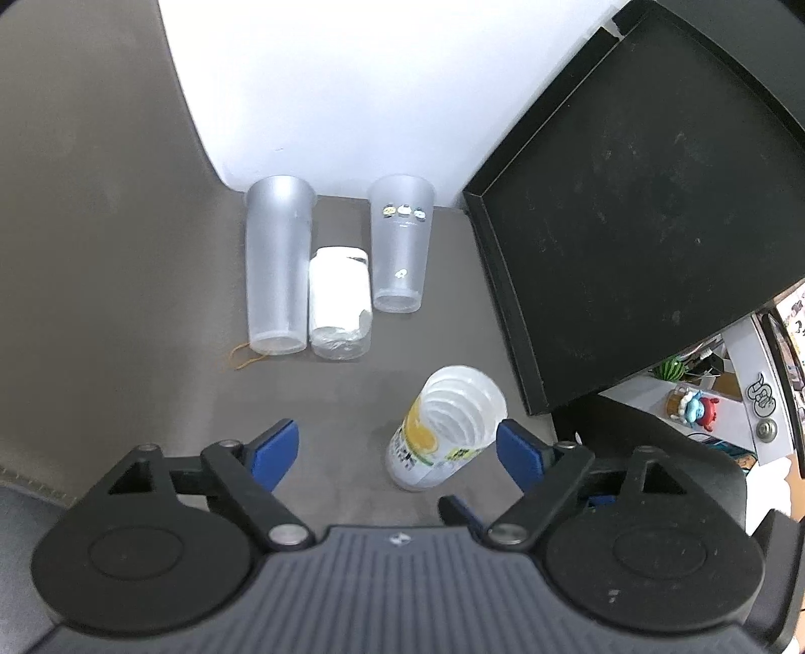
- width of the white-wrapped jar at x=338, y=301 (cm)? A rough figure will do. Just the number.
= 6
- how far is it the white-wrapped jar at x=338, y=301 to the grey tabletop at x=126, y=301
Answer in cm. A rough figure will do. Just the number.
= 19
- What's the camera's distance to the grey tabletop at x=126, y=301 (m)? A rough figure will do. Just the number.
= 0.24
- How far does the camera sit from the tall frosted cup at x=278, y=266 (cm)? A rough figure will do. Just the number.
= 34
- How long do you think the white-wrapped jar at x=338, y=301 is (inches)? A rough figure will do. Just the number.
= 5
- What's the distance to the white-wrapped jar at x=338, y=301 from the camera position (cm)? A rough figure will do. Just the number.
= 34
